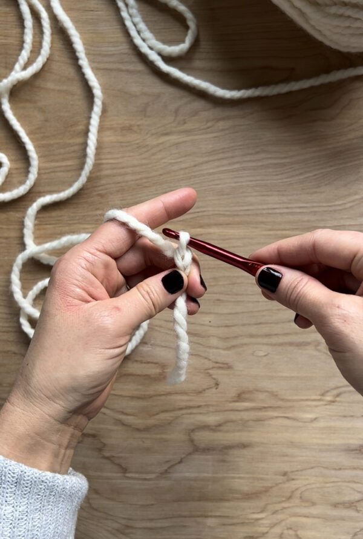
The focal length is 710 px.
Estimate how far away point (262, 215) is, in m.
0.499
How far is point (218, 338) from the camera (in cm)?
49.2
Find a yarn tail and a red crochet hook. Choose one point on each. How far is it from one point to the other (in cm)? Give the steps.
Yarn tail: at (181, 341), depth ≈ 42.3 cm
Red crochet hook: at (218, 252), depth ≈ 42.8 cm
Offset across the image ≈ 5.8 cm
Depth offset = 42.8 - 42.3 = 0.5 cm
Total distance = √(offset across the image² + depth offset²) = √(5.8² + 0.5²) = 5.8 cm
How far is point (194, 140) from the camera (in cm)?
50.6
